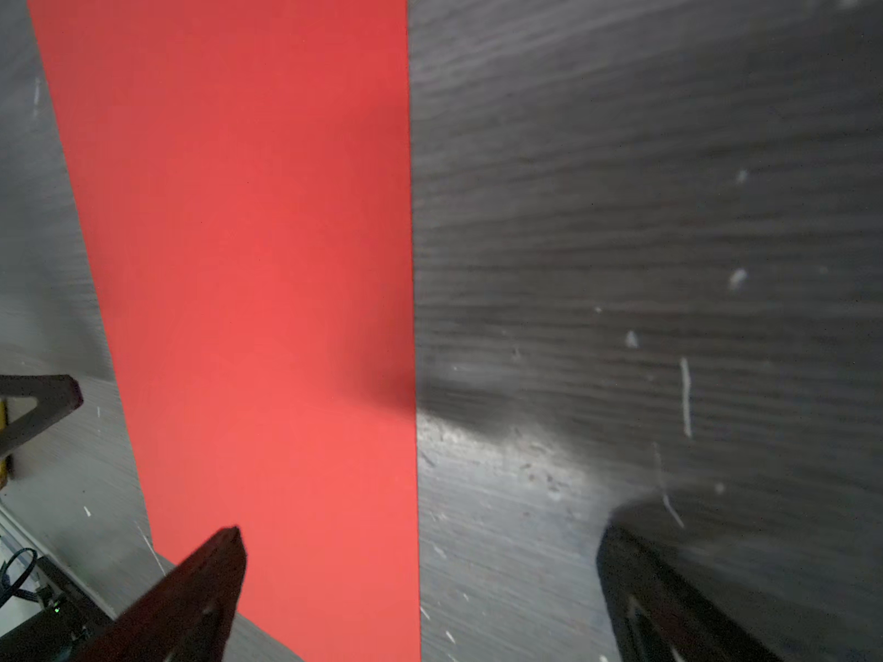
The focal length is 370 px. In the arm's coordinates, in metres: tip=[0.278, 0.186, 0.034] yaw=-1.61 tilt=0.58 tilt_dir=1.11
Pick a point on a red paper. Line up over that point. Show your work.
Red paper: at (233, 111)
Spot straight below the gripper: (468, 497)
Error right in the image ≈ -0.085 m
Error up in the image ≈ 0.110 m
Image right, in the arm's axes = (cos(yaw), sin(yaw)) = (cos(-1.61), sin(-1.61)) = (-0.039, -0.999)
Image up, in the arm's axes = (-sin(yaw), cos(yaw)) = (0.999, -0.039)
Move = error right * image right + error up * image up = -0.085 * (-0.039, -0.999) + 0.110 * (0.999, -0.039) = (0.113, 0.081) m
Goal = tip + move = (0.278, 0.186) + (0.113, 0.081) = (0.391, 0.267) m
Distance to move = sqrt(0.113^2 + 0.081^2) = 0.139 m
Lined up already (within 0.02 m)? 0.139 >= 0.02, so no
